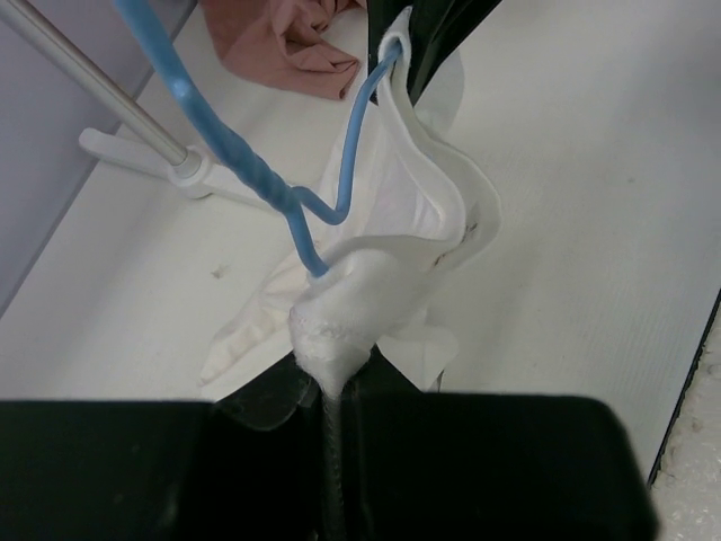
<question>Give me the range from the camera to pixel x=542, y=315. (in inches)</question>
<answer>15.2</answer>
<question>If I'm looking through this camera, how far away is pixel x=305, y=83? (in inches)</question>
<answer>20.4</answer>
<question>How far back from the lens is pixel x=103, y=55? (in inches)</question>
<answer>22.2</answer>
<question>What's the distance from my viewpoint to pixel x=492, y=61? (in inches)</question>
<answer>18.4</answer>
<question>Give me the range from the camera to pixel x=118, y=52. (in inches)</question>
<answer>22.8</answer>
